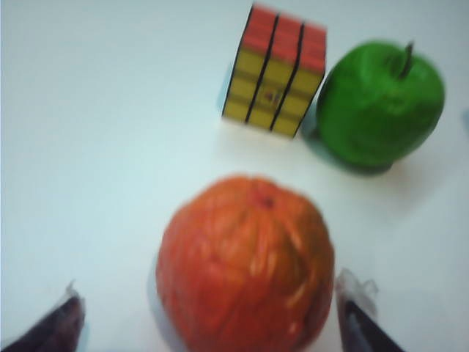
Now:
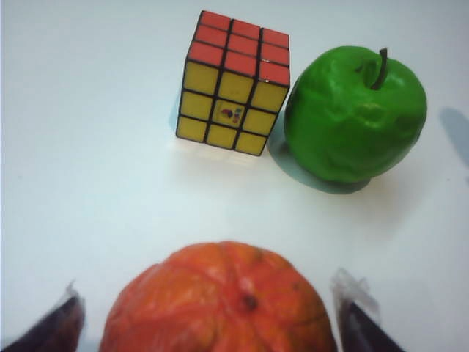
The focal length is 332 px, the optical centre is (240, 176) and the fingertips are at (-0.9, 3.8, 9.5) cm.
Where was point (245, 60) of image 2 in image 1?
[287, 50]
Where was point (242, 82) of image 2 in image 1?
[283, 69]
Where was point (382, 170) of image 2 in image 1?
[402, 154]
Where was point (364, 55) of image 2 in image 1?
[392, 50]
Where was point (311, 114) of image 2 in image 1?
[341, 100]
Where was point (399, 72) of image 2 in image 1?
[422, 66]
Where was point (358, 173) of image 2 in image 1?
[380, 156]
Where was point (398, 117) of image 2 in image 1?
[417, 105]
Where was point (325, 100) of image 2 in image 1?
[354, 87]
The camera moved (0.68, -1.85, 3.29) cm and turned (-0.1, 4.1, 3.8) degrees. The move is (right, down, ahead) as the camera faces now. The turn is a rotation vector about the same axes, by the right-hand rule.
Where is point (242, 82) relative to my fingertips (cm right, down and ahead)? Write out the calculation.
Match in image 1: (283, 69)
Lens distortion: small
With the camera's turn undone = (283, 69) rotated by (0.1, -4.1, -3.8) degrees = (252, 67)
Parallax in y = 67 − 82 = -15 px
Pixels from centre = 67 − 176 = -109 px
Depth = (focal length × move down − pixels from centre × move ahead) ÷ parallax = (332 × (-1.85) − (-109) × 3.29) ÷ (-15) = (-614.2 − (-358.61)) ÷ (-15) = -255.59 ÷ (-15) = 17.0 cm
Right of the camera = (x − centre x) × depth ÷ focal length = (242 − 240) × 17.0 ÷ 332 = 0.1 cm
Down from the camera = (y − centre y) × depth ÷ focal length = (82 − 176) × 17.0 ÷ 332 = -4.8 cm
Offset = (right, down, depth) − fingertips = (0.1, -4.8, 17.0) − (-0.9, 3.8, 9.5) = (1.0, -8.6, 7.5) cm
Is that point where the fingertips would close? no
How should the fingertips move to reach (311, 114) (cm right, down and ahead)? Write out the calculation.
Match in image 1: (341, 100)
Lens distortion: small
With the camera's turn undone = (341, 100) rotated by (0.1, -4.1, -3.8) degrees = (310, 95)
Parallax in y = 95 − 114 = -19 px
Pixels from centre = 95 − 176 = -81 px
Depth = (focal length × move down − pixels from centre × move ahead) ÷ parallax = (332 × (-1.85) − (-81) × 3.29) ÷ (-19) = (-614.2 − (-266.49)) ÷ (-19) = -347.71 ÷ (-19) = 18.3 cm
Right of the camera = (x − centre x) × depth ÷ focal length = (311 − 240) × 18.3 ÷ 332 = 3.9 cm
Down from the camera = (y − centre y) × depth ÷ focal length = (114 − 176) × 18.3 ÷ 332 = -3.4 cm
Offset = (right, down, depth) − fingertips = (3.9, -3.4, 18.3) − (-0.9, 3.8, 9.5) = (4.8, -7.2, 8.8) cm
Is that point where the fingertips would close? no
